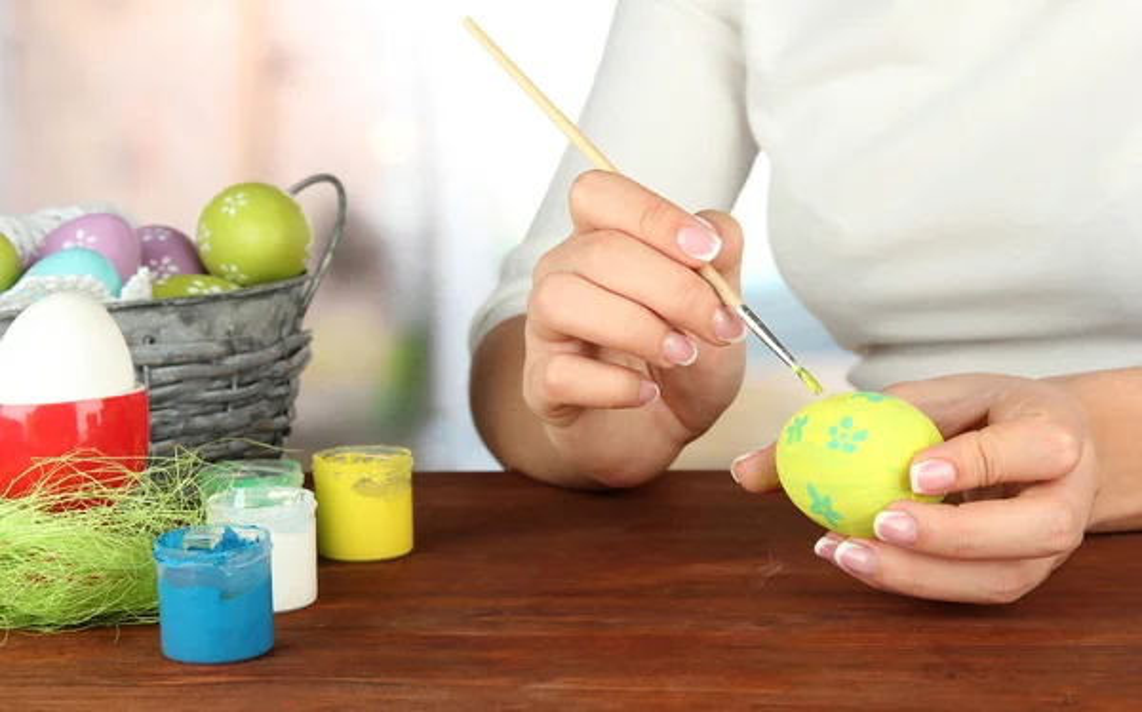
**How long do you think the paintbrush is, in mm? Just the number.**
174

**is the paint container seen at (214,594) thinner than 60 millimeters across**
yes

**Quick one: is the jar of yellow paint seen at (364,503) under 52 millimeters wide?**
yes

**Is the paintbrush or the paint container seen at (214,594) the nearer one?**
paint container

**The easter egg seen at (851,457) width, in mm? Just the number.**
39

